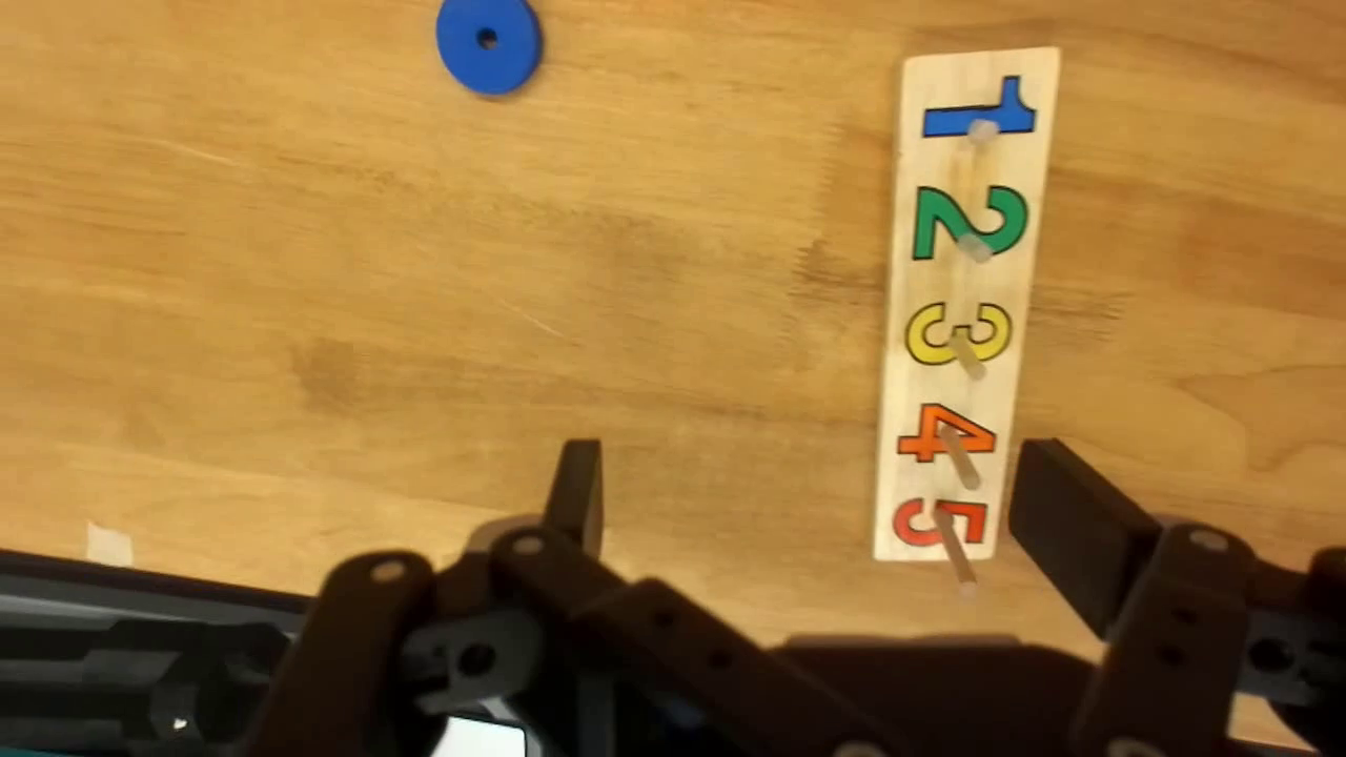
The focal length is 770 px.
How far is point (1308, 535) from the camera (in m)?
0.340
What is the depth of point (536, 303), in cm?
32.9
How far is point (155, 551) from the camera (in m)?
0.401
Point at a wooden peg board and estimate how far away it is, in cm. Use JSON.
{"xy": [970, 182], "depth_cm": 29.1}
